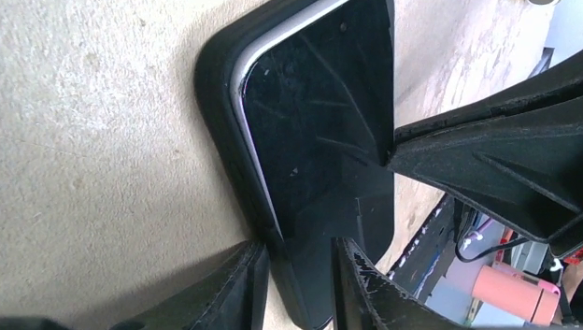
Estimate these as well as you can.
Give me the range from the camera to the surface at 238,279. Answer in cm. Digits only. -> 10.4
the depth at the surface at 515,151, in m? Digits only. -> 0.154
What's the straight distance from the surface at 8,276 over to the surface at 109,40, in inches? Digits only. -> 2.1
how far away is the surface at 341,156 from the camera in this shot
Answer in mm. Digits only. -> 148
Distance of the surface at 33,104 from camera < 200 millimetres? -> yes
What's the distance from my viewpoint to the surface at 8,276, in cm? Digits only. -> 8.6
